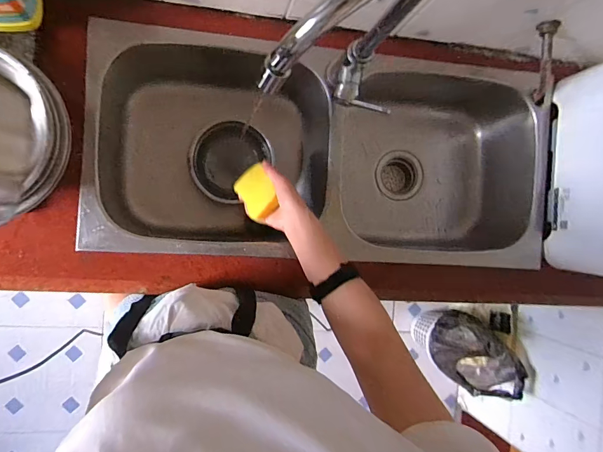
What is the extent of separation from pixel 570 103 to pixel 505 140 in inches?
4.72

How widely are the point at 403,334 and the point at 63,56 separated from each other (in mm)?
1483

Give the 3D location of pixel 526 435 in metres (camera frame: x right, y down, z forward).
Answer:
(0.724, 0.685, 1.308)

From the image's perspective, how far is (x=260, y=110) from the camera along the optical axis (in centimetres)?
78.6

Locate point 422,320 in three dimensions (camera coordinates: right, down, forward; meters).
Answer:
(0.475, 0.376, 1.557)

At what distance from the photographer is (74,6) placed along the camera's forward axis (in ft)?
1.78

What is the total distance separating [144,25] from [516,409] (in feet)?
5.00

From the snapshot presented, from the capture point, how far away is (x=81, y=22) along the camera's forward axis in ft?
1.80

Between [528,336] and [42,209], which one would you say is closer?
[42,209]

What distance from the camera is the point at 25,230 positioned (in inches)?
21.33

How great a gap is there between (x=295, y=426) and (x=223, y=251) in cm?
38.3

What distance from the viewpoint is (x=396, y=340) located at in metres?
0.47

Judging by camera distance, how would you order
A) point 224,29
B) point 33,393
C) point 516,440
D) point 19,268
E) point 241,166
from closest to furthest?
point 19,268 → point 224,29 → point 241,166 → point 33,393 → point 516,440

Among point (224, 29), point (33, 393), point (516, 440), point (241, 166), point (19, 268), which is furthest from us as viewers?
point (516, 440)

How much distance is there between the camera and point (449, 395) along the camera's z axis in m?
1.62

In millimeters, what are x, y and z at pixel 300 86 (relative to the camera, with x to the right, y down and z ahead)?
(-4, -277, 746)

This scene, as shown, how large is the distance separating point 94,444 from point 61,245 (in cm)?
41.7

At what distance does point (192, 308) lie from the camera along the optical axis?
47.1cm

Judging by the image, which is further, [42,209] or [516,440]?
[516,440]

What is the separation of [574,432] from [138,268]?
1.30m

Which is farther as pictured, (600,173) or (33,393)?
(33,393)

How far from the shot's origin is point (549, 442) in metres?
1.24

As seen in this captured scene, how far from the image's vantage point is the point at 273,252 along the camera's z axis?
63.8 centimetres
